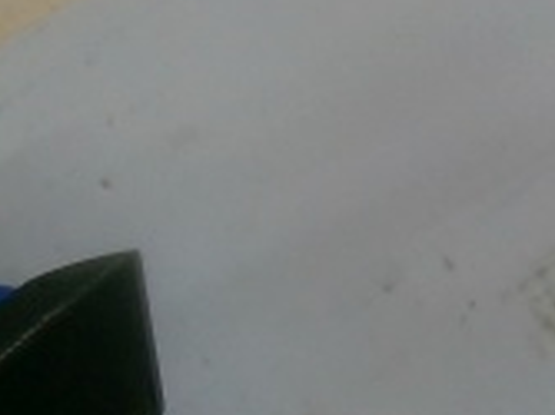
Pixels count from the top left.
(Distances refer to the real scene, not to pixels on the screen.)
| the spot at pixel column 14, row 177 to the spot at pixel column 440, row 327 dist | 22 centimetres |
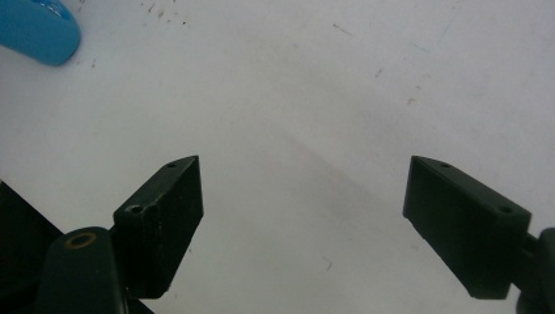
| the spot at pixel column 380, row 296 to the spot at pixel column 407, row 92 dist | 13 centimetres |
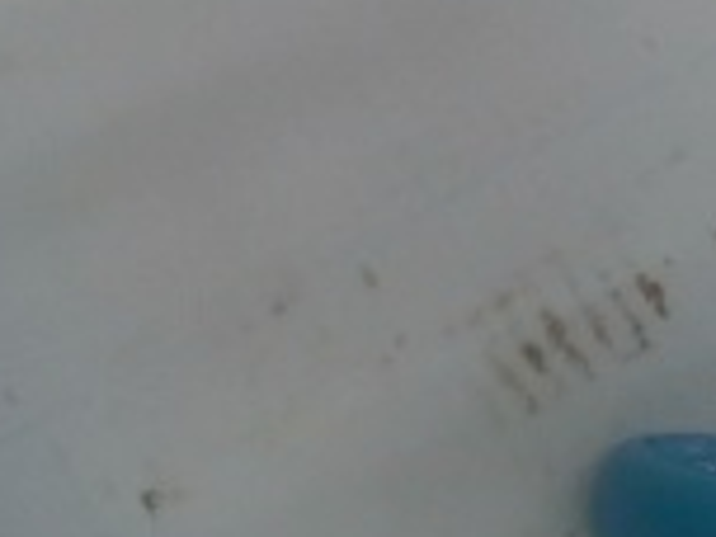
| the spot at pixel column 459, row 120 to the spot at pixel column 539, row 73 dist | 3 centimetres |
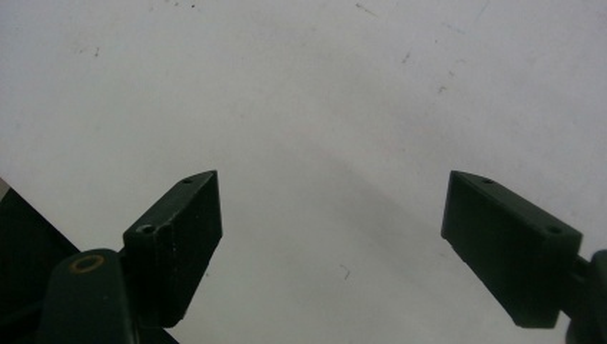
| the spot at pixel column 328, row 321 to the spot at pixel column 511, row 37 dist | 18 centimetres |
